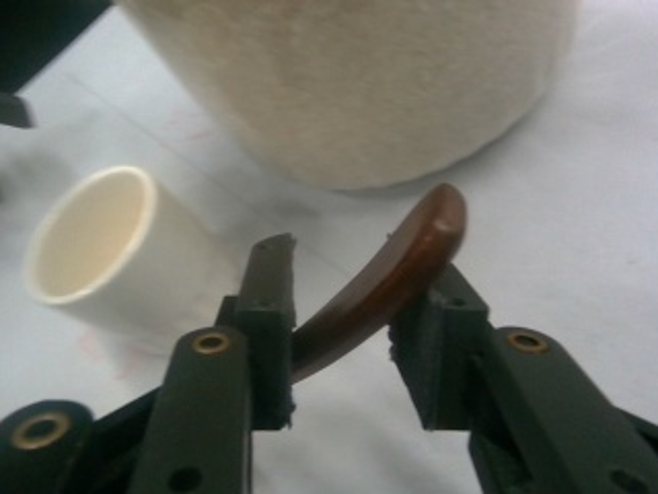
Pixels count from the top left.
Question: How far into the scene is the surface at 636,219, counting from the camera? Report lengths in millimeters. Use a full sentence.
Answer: The z-distance from the camera to the surface at 636,219 is 164 millimeters.

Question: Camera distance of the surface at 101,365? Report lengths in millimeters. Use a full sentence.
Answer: In this image, the depth of the surface at 101,365 is roughly 224 millimeters.

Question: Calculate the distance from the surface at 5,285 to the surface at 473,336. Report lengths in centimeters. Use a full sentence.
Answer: The vector from the surface at 5,285 to the surface at 473,336 has a length of 33 centimeters.

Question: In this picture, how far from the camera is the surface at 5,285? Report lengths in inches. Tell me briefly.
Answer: The depth of the surface at 5,285 is 12 inches.

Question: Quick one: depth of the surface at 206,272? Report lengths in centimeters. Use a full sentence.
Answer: Along the camera's viewing axis, the surface at 206,272 is 19 centimeters out.

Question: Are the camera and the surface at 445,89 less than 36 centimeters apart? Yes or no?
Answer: yes

